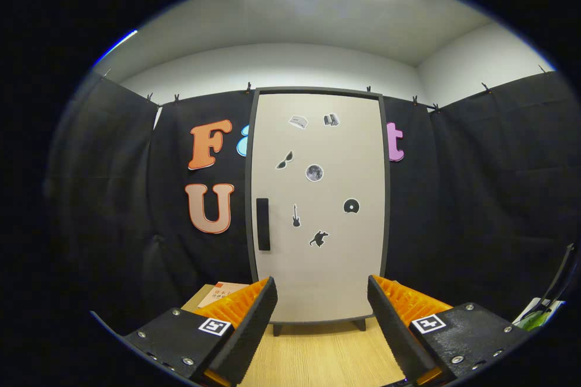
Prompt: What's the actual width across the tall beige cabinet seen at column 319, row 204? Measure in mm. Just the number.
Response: 362

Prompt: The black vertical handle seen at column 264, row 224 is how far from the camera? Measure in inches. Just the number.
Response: 17.3

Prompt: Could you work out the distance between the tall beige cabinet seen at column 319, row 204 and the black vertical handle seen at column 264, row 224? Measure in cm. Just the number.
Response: 14.5

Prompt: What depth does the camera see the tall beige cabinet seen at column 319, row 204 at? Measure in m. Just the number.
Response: 0.460

